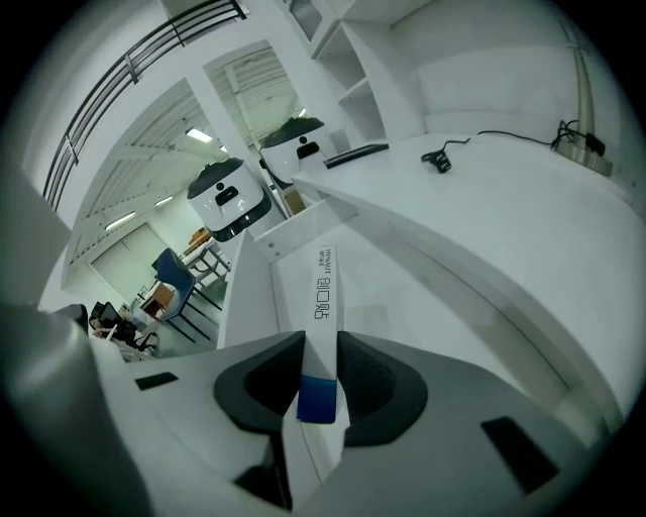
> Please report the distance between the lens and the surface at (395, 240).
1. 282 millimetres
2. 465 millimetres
1
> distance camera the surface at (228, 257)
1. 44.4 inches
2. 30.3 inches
1
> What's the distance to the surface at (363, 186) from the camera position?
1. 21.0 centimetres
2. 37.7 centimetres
1
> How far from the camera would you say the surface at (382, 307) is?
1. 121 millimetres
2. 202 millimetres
2
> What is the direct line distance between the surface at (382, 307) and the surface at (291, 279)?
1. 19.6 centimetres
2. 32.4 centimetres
1
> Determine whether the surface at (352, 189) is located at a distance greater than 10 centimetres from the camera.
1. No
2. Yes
2
